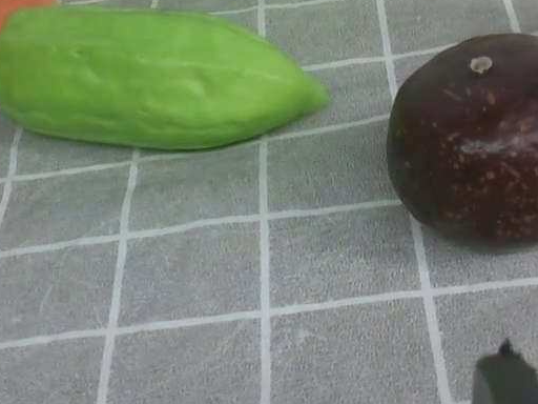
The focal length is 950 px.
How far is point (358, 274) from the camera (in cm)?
28.7
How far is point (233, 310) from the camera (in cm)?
28.7
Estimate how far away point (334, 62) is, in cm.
36.4
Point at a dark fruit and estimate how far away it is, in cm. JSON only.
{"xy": [502, 139], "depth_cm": 25.3}
